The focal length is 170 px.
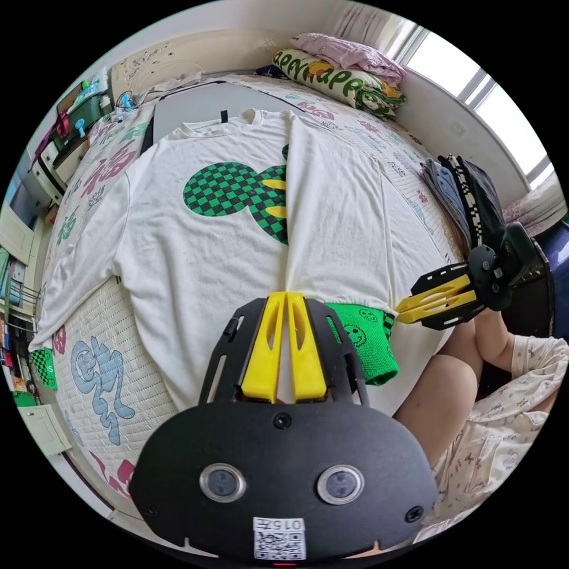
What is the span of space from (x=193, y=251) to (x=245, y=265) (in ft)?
0.358

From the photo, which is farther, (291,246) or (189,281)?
(291,246)

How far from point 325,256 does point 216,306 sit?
9.31 inches

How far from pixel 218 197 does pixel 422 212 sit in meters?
0.780

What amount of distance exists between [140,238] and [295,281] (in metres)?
0.363

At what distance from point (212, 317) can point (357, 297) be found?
0.285 m

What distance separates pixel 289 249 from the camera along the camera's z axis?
0.328 m

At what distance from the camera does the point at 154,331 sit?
251mm

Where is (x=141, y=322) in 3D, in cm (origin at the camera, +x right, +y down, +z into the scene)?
(-28.8, 6.5, 25.1)

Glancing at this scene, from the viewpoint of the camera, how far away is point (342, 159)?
44.3cm

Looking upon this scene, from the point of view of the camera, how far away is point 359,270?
1.131 feet

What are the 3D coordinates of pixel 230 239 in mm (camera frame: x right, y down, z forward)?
(-111, -100, 311)

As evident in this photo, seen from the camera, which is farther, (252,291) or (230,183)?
(230,183)

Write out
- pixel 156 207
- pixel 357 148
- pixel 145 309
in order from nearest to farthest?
1. pixel 145 309
2. pixel 156 207
3. pixel 357 148

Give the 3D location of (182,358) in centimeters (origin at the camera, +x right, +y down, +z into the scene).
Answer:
(-18.4, 12.0, 24.6)

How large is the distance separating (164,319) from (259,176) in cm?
39.7

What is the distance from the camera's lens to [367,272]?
1.142 feet

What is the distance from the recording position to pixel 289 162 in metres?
0.383

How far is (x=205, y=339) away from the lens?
0.261 m

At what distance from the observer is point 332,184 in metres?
0.394

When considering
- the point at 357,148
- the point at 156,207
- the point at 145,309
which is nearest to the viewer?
the point at 145,309

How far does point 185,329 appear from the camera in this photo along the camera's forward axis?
0.842ft

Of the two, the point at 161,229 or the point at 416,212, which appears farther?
the point at 416,212
